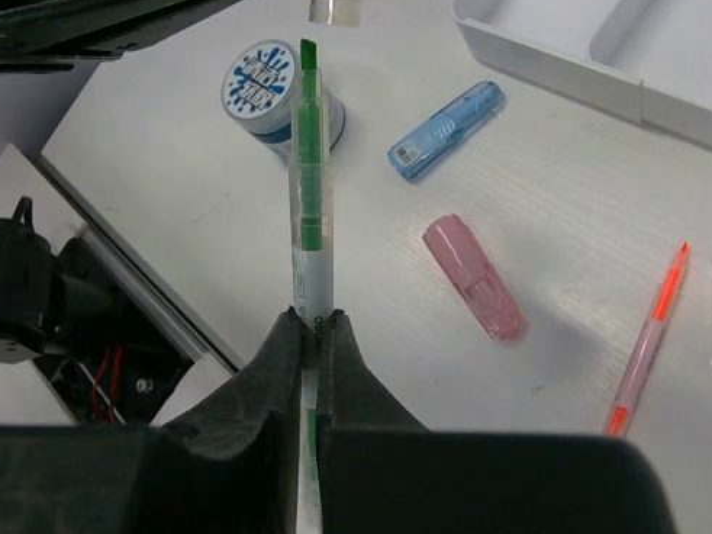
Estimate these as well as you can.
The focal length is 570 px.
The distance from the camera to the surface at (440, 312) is 35.4 cm.
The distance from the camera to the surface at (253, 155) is 46.0 cm.
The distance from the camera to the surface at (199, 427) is 7.7 cm.
